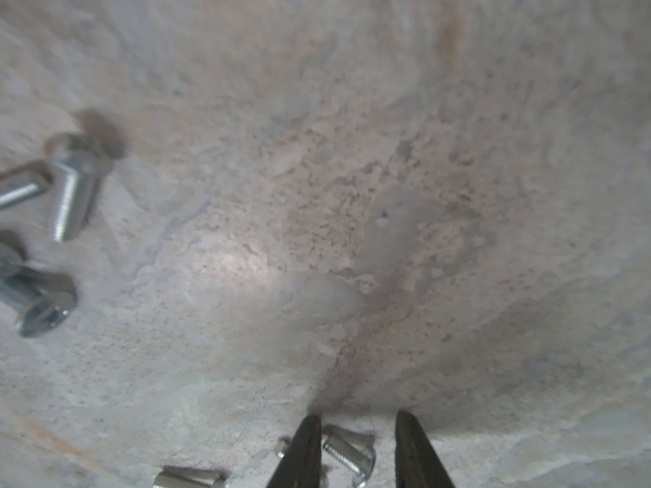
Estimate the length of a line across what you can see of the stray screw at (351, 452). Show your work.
Physical size: about 1.8 cm
Edge pixels: (337, 435), (370, 476)
Size in the image = sqrt((370 - 337)^2 + (476 - 435)^2) = 53 px
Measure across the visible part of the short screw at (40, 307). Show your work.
Physical size: about 1.5 cm
Edge pixels: (17, 274), (54, 327)
Size in the image = sqrt((54 - 17)^2 + (327 - 274)^2) = 65 px
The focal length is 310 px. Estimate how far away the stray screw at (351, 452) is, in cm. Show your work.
Distance from the camera = focal length * physical size / size in the image = 310 * 1.8 / 53 = 10.5 cm
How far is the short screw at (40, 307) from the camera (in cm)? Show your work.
Distance from the camera = focal length * physical size / size in the image = 310 * 1.5 / 65 = 7.2 cm
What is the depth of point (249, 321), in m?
0.08
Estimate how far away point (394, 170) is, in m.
0.06
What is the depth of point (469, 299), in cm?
7.5
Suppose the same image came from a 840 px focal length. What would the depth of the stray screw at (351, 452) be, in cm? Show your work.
Distance from the camera = focal length * physical size / size in the image = 840 * 1.8 / 53 = 28.5 cm
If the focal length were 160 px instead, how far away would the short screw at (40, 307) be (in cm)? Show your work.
Distance from the camera = focal length * physical size / size in the image = 160 * 1.5 / 65 = 3.7 cm
